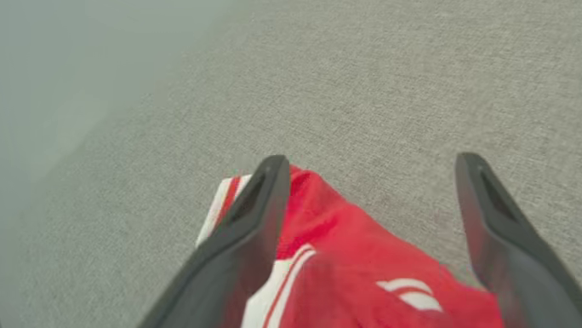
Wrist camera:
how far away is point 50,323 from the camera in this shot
31.5 cm.
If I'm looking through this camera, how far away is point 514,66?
20.8 cm.
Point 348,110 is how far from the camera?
25.9 cm.
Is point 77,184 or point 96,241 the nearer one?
Point 96,241.
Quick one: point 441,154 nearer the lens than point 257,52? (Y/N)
Y.
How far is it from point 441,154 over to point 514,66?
6.7 cm.
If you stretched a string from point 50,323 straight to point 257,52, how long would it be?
25.3 cm.
